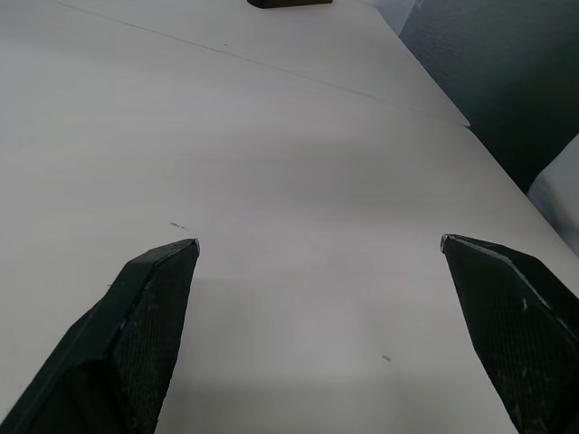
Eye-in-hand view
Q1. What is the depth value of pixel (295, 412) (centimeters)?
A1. ~10.8 cm

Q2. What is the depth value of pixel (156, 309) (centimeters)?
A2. ~7.2 cm

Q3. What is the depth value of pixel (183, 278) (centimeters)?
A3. ~8.9 cm

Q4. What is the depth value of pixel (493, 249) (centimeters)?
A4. ~8.1 cm

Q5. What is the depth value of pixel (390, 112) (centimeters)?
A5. ~30.2 cm

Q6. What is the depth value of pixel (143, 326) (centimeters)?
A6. ~6.6 cm

